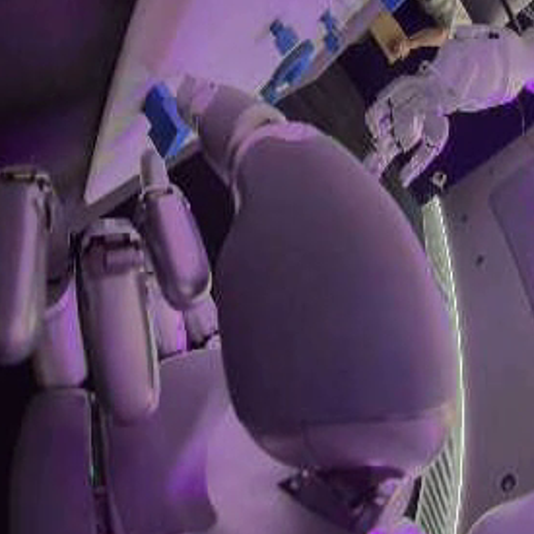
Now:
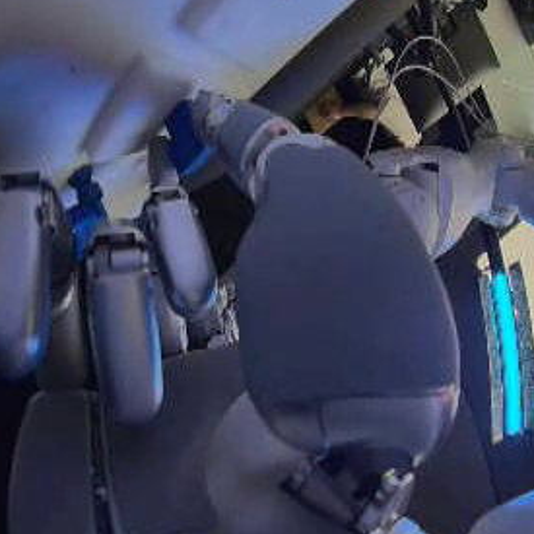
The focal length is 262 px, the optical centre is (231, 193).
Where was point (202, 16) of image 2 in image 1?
out of view
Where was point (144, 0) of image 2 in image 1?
out of view
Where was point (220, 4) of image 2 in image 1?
out of view
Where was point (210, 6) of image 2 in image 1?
out of view
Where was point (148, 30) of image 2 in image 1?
out of view
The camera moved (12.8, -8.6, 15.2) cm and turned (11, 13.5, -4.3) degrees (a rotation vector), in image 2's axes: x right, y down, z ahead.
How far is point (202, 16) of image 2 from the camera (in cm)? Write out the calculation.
Match in image 1: out of view, so can't triangulate
Estimated depth: about 8.8 cm
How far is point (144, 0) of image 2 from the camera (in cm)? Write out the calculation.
Match in image 1: out of view, so can't triangulate
Estimated depth: about 7.1 cm
